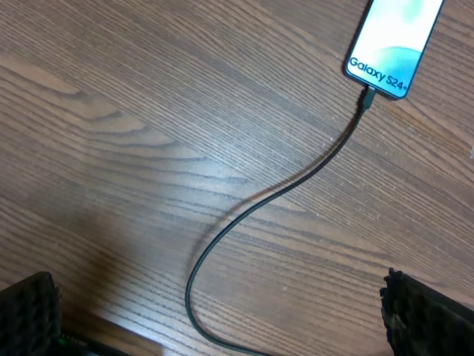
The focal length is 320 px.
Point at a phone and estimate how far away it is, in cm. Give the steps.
Location: (399, 24)
Opposite edges: (362, 26), (423, 51)
Span in the image = sqrt((423 - 362)^2 + (51 - 26)^2) = 66 px
Real span ≈ 7.2 cm
Depth = focal length * real span / span in the image = 320 * 7.2 / 66 = 34.9 cm
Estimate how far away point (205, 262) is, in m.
0.319
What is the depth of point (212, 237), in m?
0.320
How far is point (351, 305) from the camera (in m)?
0.340
